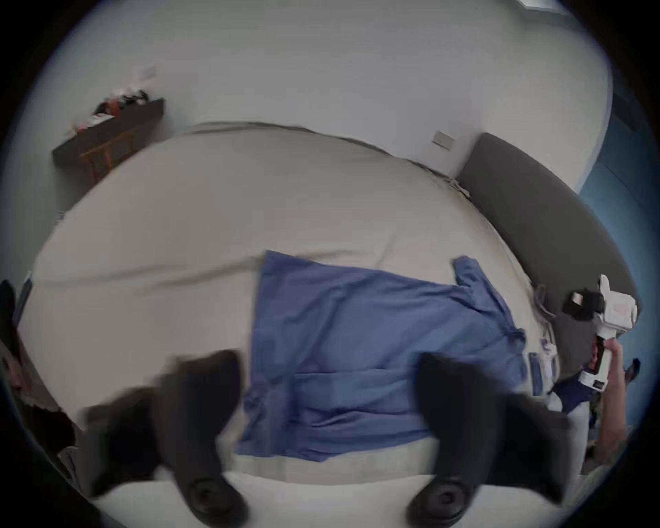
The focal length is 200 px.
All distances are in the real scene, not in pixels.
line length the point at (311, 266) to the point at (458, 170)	1.51 m
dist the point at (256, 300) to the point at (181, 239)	0.21 m
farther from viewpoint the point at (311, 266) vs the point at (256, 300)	The point at (311, 266)
